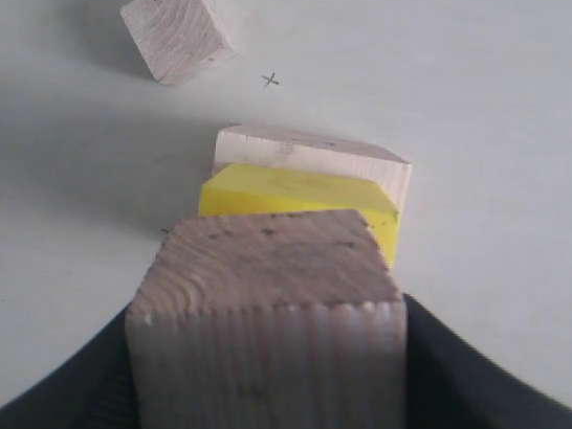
1. Depth of the yellow cube located at (293, 198) from the viewer? Tell me briefly.
0.157 m from the camera.
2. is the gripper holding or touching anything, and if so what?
it's got a plain wooden block between its fingers.
3. How far does the point located at (309, 155) lie from the point of view of this shot? Tell me briefly.
Depth: 0.211 m.
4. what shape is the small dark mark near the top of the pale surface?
a cross
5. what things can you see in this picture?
wooden blocks, a yellow block, small cross marks, dark gripper fingers
6. What's the distance to the surface at (490, 160) from the camera position? Tell me briefly.
Approximately 0.287 m.
7. what is distance of the small pencil cross located at (269, 78) to the camera
Tell me briefly.
Roughly 0.283 m from the viewpoint.
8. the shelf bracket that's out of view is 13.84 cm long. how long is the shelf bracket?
13.84 cm
